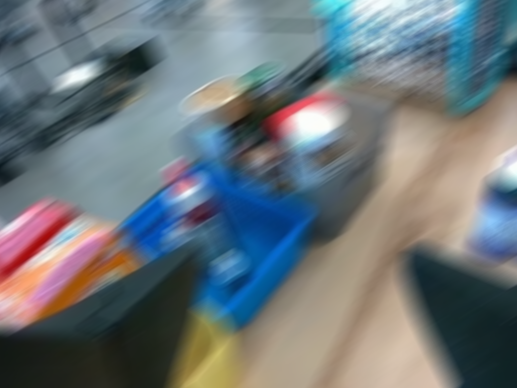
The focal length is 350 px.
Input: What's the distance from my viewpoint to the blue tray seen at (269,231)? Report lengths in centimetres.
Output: Approx. 34.6 cm
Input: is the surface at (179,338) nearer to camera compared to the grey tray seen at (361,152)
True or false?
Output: True
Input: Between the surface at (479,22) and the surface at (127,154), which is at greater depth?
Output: The surface at (127,154)
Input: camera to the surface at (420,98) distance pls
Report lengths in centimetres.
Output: Approx. 46.7 cm
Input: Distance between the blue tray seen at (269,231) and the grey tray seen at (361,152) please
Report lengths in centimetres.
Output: Approx. 11.6 cm
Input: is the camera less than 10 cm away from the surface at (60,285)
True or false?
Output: False
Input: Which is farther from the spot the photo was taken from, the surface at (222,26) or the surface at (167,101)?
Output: The surface at (222,26)
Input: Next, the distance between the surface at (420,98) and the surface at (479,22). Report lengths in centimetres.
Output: Approx. 11.7 cm
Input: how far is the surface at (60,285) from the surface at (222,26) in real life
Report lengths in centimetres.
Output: Approx. 374.0 cm
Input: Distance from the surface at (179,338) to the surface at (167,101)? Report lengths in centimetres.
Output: Approx. 269.1 cm
